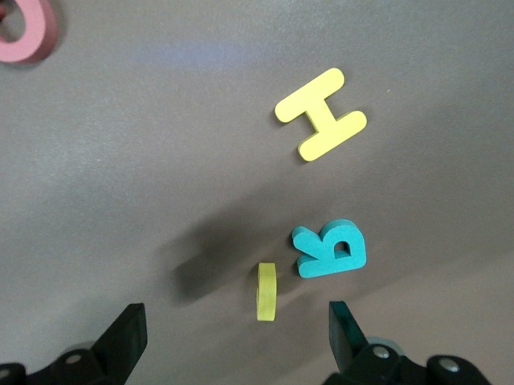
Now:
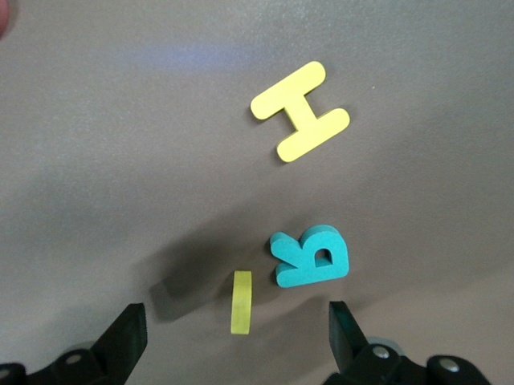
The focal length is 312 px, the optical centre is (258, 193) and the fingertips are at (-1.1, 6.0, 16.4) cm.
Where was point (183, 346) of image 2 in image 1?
[208, 330]
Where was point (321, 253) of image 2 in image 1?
[340, 245]
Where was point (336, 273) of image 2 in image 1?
[354, 264]
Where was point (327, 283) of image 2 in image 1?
[345, 273]
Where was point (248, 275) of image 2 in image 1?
[272, 267]
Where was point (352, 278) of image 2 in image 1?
[368, 269]
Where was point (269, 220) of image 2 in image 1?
[291, 215]
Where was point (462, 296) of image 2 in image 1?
[468, 285]
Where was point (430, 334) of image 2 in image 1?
[437, 324]
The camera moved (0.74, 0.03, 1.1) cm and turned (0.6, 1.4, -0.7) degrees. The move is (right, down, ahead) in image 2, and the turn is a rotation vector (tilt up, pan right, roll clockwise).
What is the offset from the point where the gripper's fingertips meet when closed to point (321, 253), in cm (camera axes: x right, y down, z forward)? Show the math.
In image 1: (340, 245)
Lens distortion: small
Without the rotation = (340, 245) rotated by (-0.6, -1.4, 0.7) degrees = (331, 249)
Disparity in x = 331 - 321 = 10 px
Pixels from centre = 331 - 258 = 73 px
Depth = (focal length · move right - pixels from centre · move ahead) / disparity = (312 · 0.74 - 73 · 1.1) / 10 = (230.88 - 80.3) / 10 = 150.58 / 10 = 15.1 cm
Right of the camera = (x - centre x) · depth / focal length = (321 - 258) · 15.1 / 312 = 3.0 cm
Down from the camera = (y - centre y) · depth / focal length = (253 - 193) · 15.1 / 312 = 2.9 cm
From the fingertips = (right, down, depth) - fingertips = (3.0, 2.9, 15.1) - (-1.1, 6.0, 16.4) = (4.1, -3.1, -1.3) cm
Between the fingers? no
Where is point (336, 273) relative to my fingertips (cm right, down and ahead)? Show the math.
In image 1: (354, 264)
Lens distortion: small
Without the rotation = (354, 264) rotated by (-0.6, -1.4, 0.7) degrees = (345, 268)
Disparity in x = 345 - 336 = 9 px, too small to triangulate
Estimated depth ≈ 14.4 cm
Right of the camera = (x - centre x) · depth / focal length = (336 - 258) · 14.4 / 312 = 3.6 cm
Down from the camera = (y - centre y) · depth / focal length = (273 - 193) · 14.4 / 312 = 3.7 cm
From the fingertips = (right, down, depth) - fingertips = (3.6, 3.7, 14.4) - (-1.1, 6.0, 16.4) = (4.7, -2.3, -2.0) cm
Between the fingers? no
